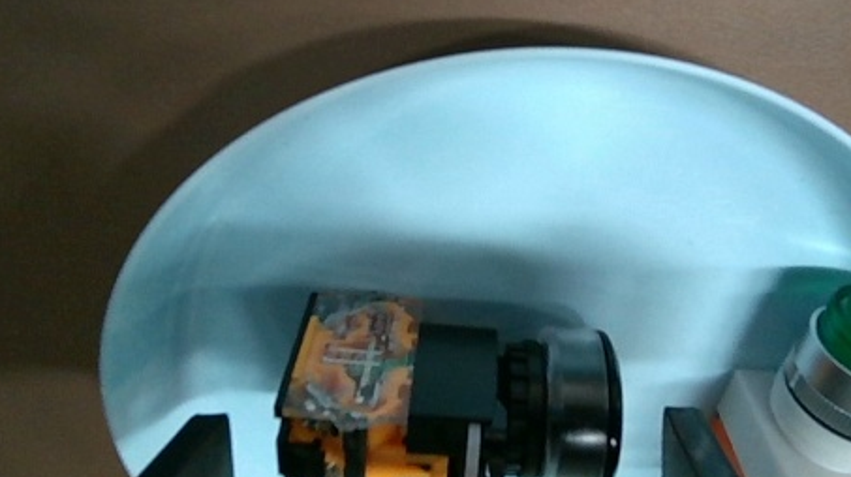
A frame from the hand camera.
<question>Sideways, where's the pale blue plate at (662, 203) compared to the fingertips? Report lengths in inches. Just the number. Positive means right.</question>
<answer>1.8</answer>
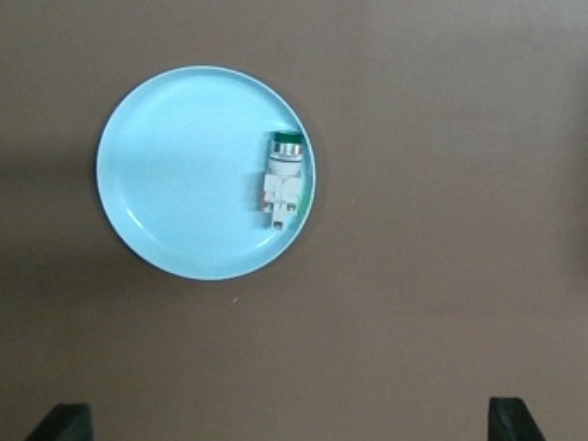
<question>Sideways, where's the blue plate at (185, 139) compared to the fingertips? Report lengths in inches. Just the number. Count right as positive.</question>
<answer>-4.7</answer>
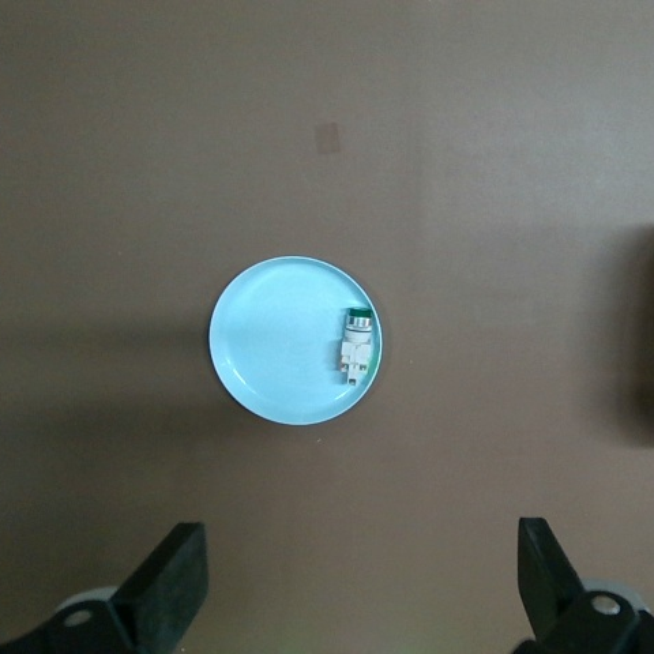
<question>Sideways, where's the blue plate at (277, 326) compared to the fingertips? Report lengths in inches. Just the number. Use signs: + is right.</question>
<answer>-4.8</answer>
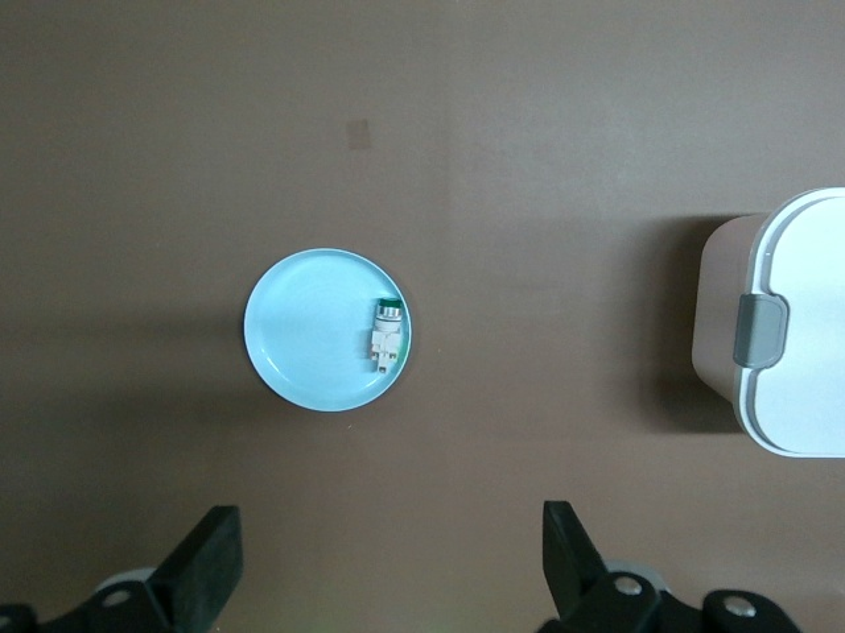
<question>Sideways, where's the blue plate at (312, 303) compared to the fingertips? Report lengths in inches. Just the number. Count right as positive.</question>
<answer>-4.7</answer>
